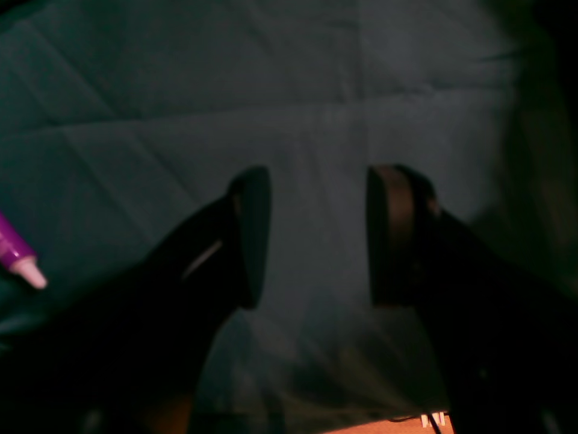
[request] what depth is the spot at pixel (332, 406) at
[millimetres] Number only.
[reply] 178
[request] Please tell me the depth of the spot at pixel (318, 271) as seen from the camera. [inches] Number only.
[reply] 7.1
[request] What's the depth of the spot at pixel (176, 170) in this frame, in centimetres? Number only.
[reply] 19.8
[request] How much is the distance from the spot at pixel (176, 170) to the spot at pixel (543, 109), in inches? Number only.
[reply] 7.9
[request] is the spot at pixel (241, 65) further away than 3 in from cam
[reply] yes
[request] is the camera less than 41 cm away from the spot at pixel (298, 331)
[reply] yes
